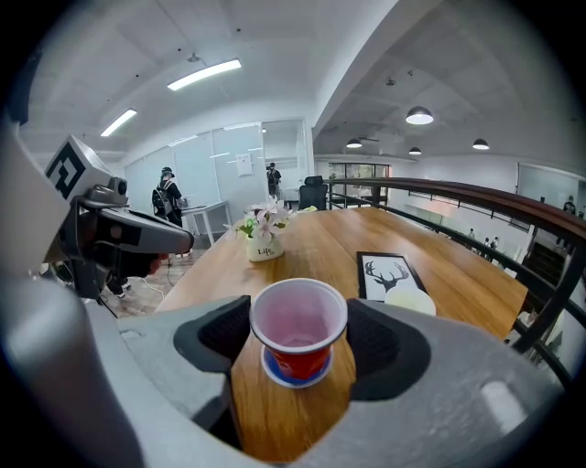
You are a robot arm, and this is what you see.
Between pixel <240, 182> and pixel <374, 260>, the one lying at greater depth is pixel <240, 182>.
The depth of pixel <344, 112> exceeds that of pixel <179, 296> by 3.08m.
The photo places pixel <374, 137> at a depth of 4.15m.
